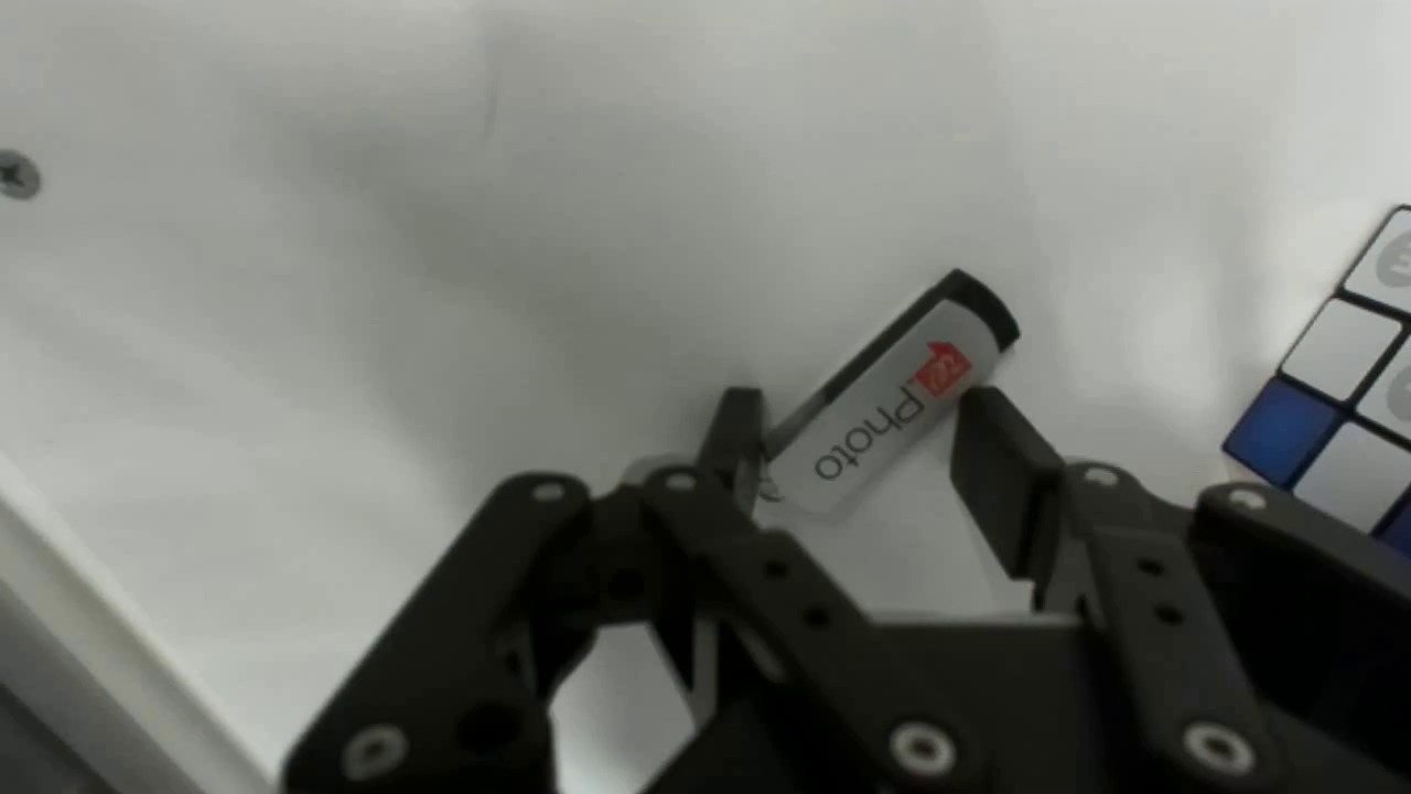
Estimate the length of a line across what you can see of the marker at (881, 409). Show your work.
Real size ≈ 2.2 cm
Edge pixels: (843, 366), (912, 444)
Size in the image = √((912 - 843)² + (444 - 366)²) = 104 px
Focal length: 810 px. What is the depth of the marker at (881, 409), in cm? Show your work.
Distance = focal length · real size / size in the image = 810 · 2.2 / 104 = 17.1 cm
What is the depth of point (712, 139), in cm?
15.0
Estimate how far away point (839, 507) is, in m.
0.178
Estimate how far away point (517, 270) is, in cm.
15.5
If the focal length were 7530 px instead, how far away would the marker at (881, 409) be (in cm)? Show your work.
Distance = focal length · real size / size in the image = 7530 · 2.2 / 104 = 159.3 cm
